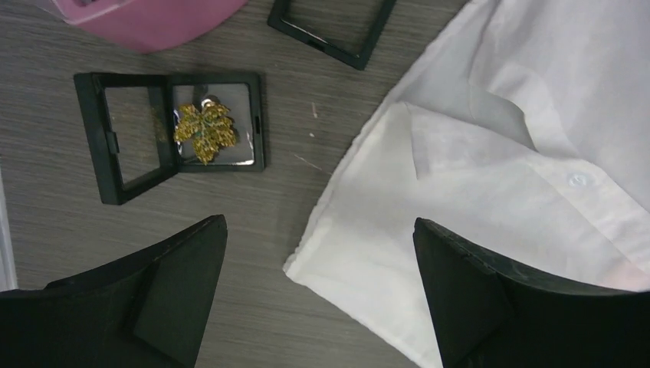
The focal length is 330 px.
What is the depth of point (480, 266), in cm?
8.9
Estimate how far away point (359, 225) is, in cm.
25.7
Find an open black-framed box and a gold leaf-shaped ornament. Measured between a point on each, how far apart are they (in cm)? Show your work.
Open black-framed box: at (165, 79), depth ≈ 22.5 cm
Gold leaf-shaped ornament: at (205, 132), depth ≈ 23.1 cm
Difference in the image plane ≈ 4.4 cm
Depth difference = 23.1 - 22.5 = 0.6 cm
Straight-line distance = sqrt(difference in the image plane^2 + depth difference^2) = sqrt(4.4^2 + 0.6^2) = 4.4 cm
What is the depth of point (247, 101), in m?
0.236
